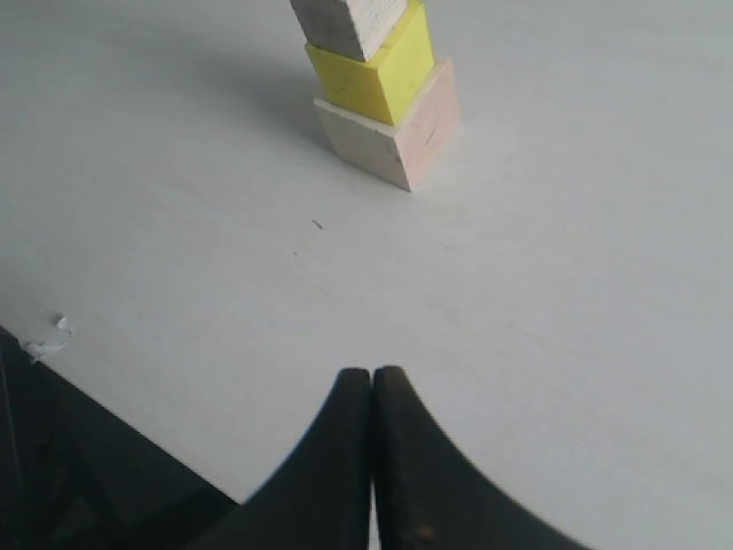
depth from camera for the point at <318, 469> About 7.9 cm
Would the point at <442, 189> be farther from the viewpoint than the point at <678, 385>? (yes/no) Yes
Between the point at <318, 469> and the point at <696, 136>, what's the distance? About 46.0 cm
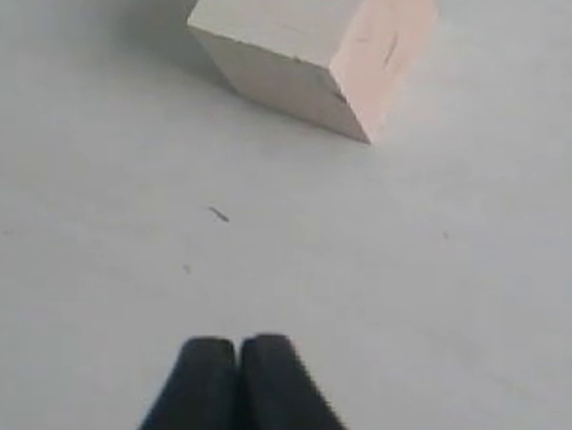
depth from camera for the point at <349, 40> About 40.6 cm
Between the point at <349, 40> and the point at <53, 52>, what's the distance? About 22.9 cm
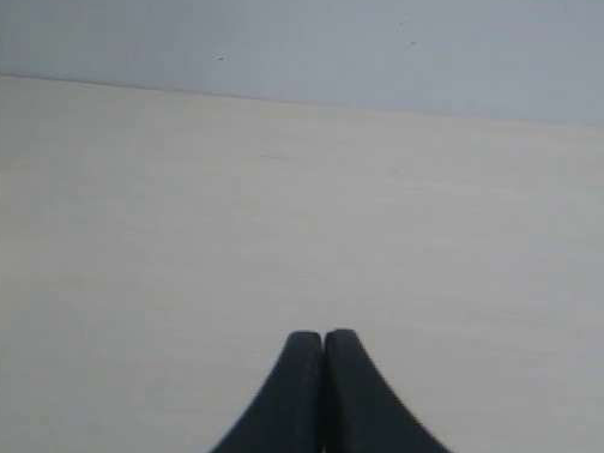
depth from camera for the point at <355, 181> About 54.1 cm
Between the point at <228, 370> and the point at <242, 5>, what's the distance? About 41.9 cm
